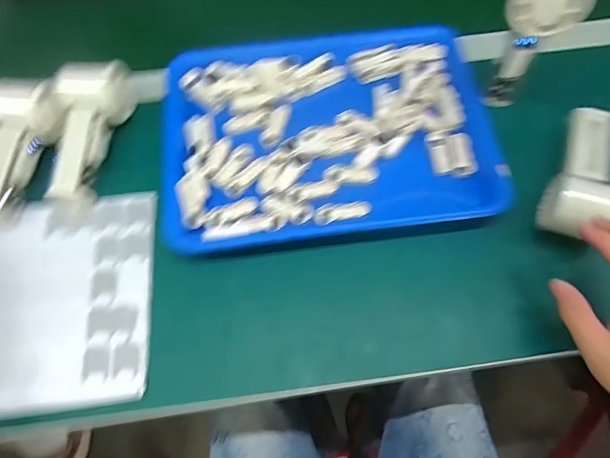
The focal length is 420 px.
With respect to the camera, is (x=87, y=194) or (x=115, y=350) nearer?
(x=115, y=350)

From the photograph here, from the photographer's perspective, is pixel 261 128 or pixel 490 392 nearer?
pixel 261 128

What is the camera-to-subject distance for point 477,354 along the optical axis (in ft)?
1.198

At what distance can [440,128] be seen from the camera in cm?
45.2

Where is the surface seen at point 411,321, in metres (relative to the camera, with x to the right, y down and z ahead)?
(0.097, 0.085, 0.372)

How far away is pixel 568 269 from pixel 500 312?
75mm

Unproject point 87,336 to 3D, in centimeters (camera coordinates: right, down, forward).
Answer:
(-19.8, 9.9, 37.7)

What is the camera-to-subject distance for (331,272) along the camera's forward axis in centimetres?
38.0

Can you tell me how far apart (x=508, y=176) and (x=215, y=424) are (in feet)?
1.423

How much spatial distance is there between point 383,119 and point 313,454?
0.406 meters

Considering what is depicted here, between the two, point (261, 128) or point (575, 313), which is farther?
point (261, 128)

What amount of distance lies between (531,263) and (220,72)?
38.6 centimetres

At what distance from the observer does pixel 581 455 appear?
791mm

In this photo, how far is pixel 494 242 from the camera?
38.8 centimetres

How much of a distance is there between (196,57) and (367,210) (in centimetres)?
28.2

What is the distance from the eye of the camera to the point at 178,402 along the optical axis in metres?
0.348

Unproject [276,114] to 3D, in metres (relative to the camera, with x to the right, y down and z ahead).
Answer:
(-0.032, -0.125, 0.472)

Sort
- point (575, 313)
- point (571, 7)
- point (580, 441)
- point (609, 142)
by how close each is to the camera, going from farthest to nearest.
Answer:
point (580, 441) → point (609, 142) → point (571, 7) → point (575, 313)

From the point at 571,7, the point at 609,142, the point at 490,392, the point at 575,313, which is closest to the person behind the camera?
the point at 575,313

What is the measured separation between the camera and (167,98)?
1.528 ft

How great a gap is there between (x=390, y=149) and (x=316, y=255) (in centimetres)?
14.4

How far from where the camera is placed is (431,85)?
0.477m

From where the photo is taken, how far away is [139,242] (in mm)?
419
